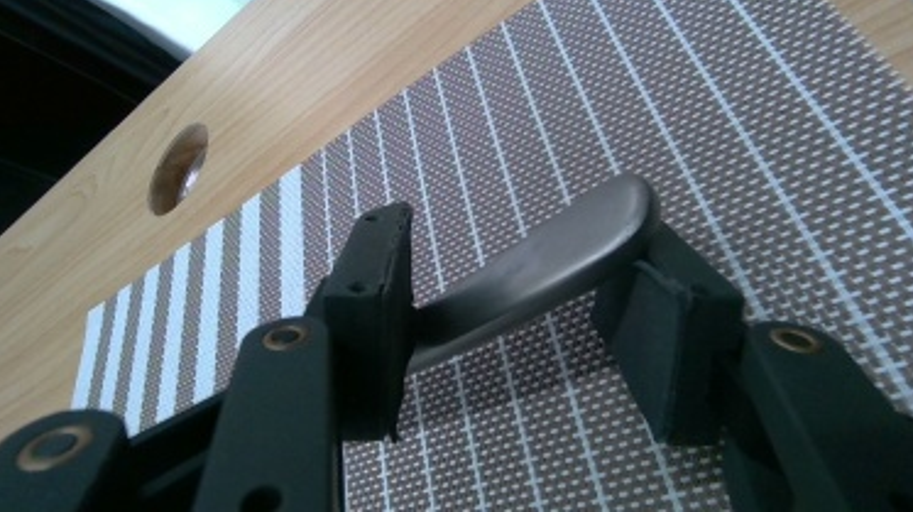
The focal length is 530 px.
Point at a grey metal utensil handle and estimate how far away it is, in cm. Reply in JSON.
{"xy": [591, 238], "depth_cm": 8.1}
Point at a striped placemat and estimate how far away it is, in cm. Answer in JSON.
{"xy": [681, 72], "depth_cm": 12.1}
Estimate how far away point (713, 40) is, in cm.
11.9
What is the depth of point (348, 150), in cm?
18.2
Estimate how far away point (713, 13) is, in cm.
12.1
